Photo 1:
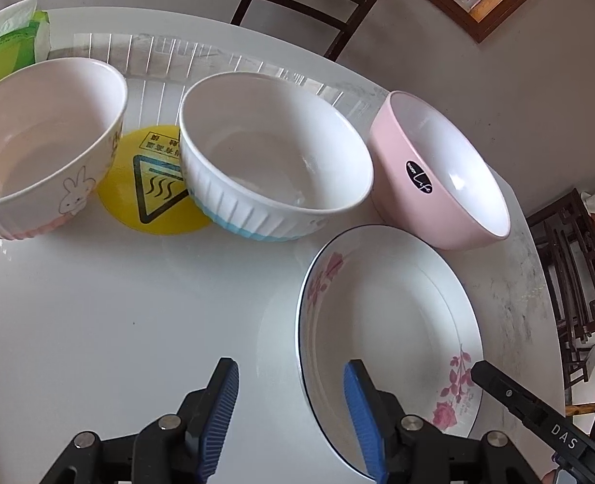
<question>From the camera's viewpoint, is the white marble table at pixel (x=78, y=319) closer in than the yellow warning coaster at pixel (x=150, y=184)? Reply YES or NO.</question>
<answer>YES</answer>
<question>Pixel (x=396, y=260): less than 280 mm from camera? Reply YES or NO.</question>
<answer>YES</answer>
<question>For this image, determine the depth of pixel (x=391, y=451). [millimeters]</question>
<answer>Approx. 60 mm</answer>
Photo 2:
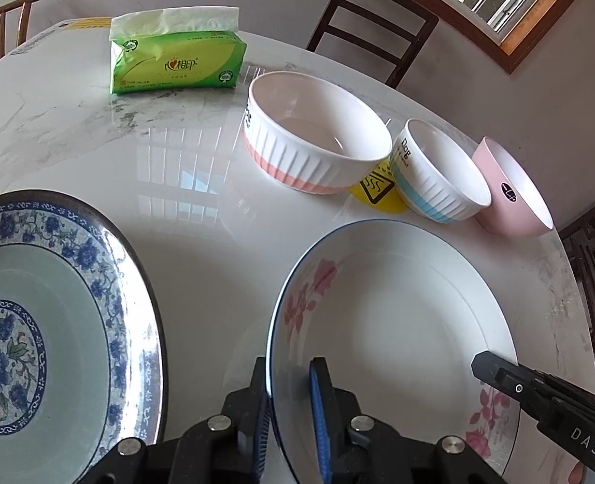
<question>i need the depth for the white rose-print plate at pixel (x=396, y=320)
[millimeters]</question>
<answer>Approx. 160 mm</answer>
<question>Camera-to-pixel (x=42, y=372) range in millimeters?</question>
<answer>Approx. 95 mm</answer>
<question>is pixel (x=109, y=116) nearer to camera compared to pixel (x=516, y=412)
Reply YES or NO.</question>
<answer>NO</answer>
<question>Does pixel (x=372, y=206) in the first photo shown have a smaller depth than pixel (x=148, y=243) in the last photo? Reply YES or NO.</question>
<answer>NO</answer>
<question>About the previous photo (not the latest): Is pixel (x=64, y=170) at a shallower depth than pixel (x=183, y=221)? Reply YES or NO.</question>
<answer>YES</answer>
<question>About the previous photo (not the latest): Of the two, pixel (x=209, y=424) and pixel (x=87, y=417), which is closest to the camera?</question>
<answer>Pixel (x=209, y=424)</answer>
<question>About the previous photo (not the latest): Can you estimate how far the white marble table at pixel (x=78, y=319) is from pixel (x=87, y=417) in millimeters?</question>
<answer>Approx. 49 mm</answer>
